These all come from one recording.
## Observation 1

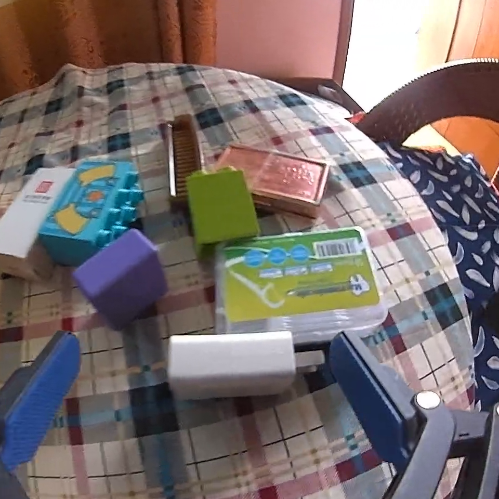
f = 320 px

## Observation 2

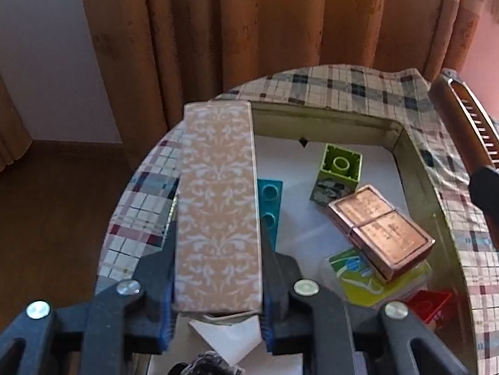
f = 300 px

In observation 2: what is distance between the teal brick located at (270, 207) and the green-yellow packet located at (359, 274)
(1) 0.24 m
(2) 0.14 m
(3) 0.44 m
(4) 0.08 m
(4) 0.08 m
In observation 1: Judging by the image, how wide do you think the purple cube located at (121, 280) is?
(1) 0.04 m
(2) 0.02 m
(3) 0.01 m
(1) 0.04 m
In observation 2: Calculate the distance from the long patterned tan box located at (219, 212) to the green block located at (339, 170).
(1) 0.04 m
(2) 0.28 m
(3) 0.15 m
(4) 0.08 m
(3) 0.15 m
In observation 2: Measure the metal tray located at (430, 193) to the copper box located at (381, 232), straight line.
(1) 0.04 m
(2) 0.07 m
(2) 0.07 m
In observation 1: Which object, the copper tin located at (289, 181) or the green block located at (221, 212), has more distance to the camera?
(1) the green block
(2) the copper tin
(2) the copper tin
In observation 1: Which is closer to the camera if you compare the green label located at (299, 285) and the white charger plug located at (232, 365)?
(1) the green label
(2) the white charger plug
(2) the white charger plug
